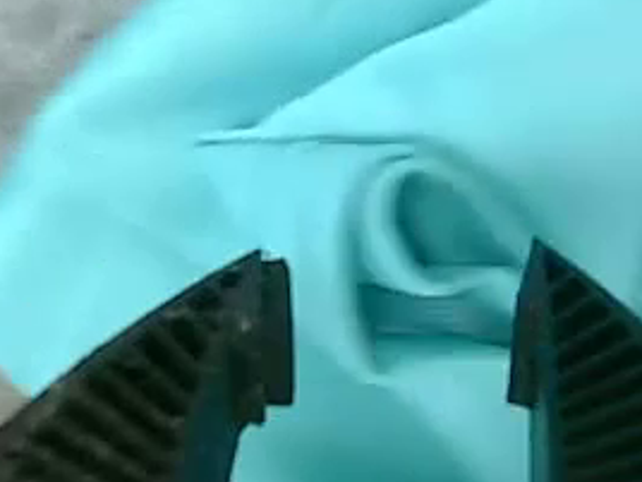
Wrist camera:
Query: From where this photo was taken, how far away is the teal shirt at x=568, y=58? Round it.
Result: roughly 0.15 m
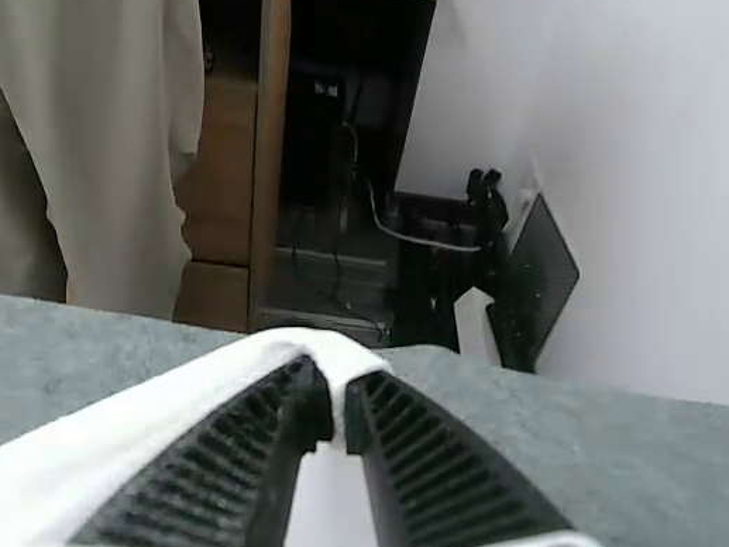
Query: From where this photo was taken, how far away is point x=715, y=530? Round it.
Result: roughly 0.39 m
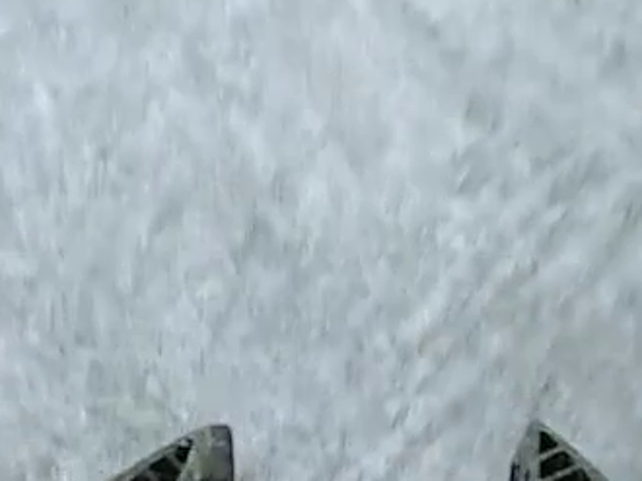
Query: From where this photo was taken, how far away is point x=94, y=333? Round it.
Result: roughly 0.19 m
